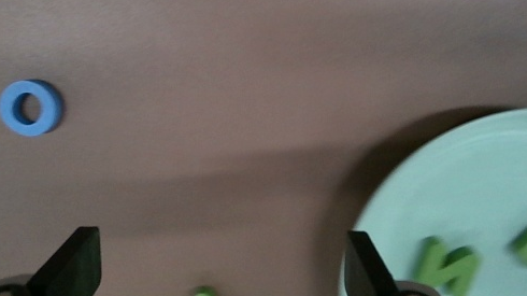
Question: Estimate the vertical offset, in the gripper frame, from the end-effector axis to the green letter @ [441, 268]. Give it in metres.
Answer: 0.045 metres down

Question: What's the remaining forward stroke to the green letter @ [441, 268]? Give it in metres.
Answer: about 0.071 metres

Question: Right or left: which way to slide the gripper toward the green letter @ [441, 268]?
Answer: right

